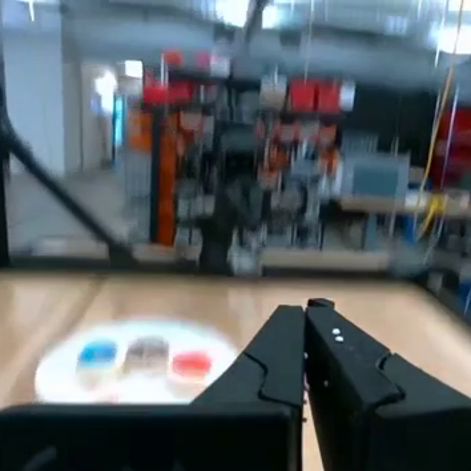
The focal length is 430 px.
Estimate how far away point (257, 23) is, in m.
3.656
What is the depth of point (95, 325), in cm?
54.1
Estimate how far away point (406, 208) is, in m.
2.133
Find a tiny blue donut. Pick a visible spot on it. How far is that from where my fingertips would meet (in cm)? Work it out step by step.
Where the fingertips would meet: pixel (301, 314), depth ≈ 10.9 cm
Tiny blue donut: pixel (100, 350), depth ≈ 44.9 cm
Ahead = object depth - fingertip depth = 44.9 - 10.9 = 34.0 cm
Right of the fingertips ≈ -17.7 cm
Down from the fingertips ≈ 9.6 cm
Distance = √(ahead² + right² + down²) = √(34.0² + (-17.7)² + 9.6²) = 39.5 cm
